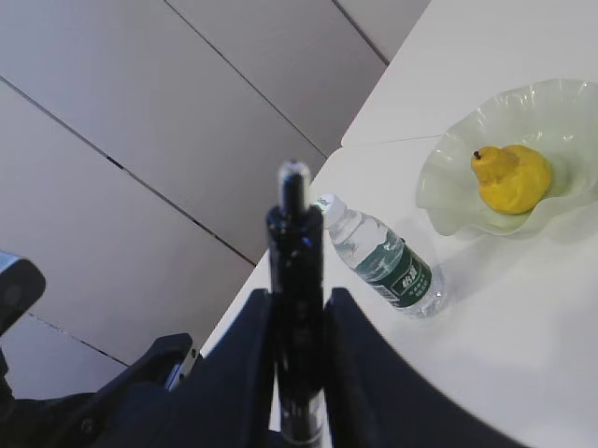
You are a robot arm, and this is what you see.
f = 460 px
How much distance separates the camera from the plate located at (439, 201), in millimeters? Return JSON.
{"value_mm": 556}

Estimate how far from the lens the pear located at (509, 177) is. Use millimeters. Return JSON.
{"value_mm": 472}

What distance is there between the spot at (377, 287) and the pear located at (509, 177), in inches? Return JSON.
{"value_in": 6.9}

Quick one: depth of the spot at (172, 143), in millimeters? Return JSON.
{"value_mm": 1101}

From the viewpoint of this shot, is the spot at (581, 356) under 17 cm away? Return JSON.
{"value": false}

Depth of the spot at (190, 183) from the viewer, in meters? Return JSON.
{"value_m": 1.131}

